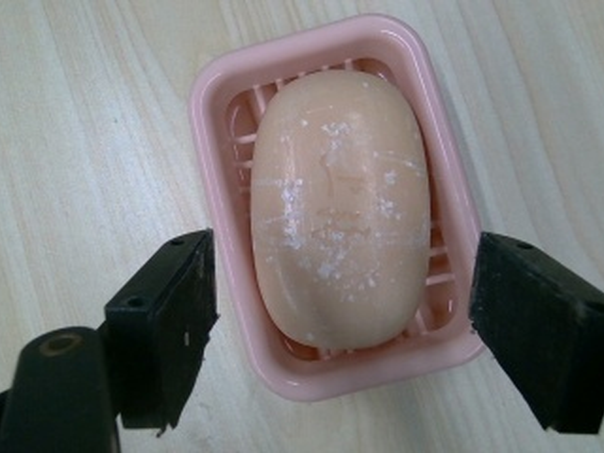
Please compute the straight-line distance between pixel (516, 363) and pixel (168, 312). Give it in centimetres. Roughly 6.6 centimetres in a straight line.
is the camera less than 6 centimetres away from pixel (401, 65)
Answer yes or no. No
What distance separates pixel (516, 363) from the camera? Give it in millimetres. I'd say 79 millimetres.
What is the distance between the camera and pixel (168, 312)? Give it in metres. 0.072 metres or so.
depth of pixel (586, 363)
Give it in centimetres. 6.4 centimetres or so.
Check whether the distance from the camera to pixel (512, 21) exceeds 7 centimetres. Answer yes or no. Yes
